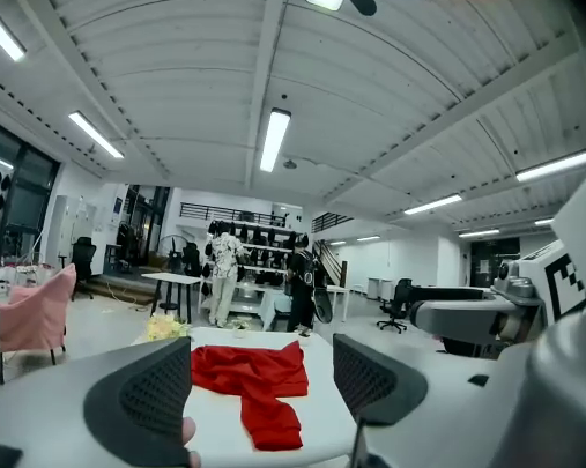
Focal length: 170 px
Query: How far do you reckon the spot at pixel 224,119 is from the spot at pixel 256,127? Measure in metres. Roughly is fine. Use a full sentence.
Result: The 3D distance between the spot at pixel 224,119 and the spot at pixel 256,127 comes to 0.5 meters.
Query: Can you tell how far the spot at pixel 304,172 is from the camera? Measure in metres. Roughly is fine. Use a full sentence.
Result: The distance from the camera to the spot at pixel 304,172 is 3.2 meters.
Query: The spot at pixel 224,119 — depth? Measure in metres. Roughly is fine. Use a full sentence.
Result: The distance from the camera to the spot at pixel 224,119 is 1.9 meters.
Query: Guess how far the spot at pixel 256,127 is from the lens. Measure in metres. Roughly is fine. Use a full sentence.
Result: The distance from the camera to the spot at pixel 256,127 is 1.9 meters.
Query: How far does the spot at pixel 280,277 lie from the point of view of this shot? Measure in metres. Roughly is fine. Use a full sentence.
Result: The distance from the camera to the spot at pixel 280,277 is 3.4 meters.
Query: For this image, determine the depth of the spot at pixel 266,306. Measure in metres. Roughly is fine. Use a full sentence.
Result: The z-distance from the camera to the spot at pixel 266,306 is 2.6 meters.
Query: Distance of the spot at pixel 250,145 relative to the spot at pixel 224,302? Measure in metres. Roughly is fine. Use a full sentence.
Result: The spot at pixel 224,302 and the spot at pixel 250,145 are 2.4 meters apart.
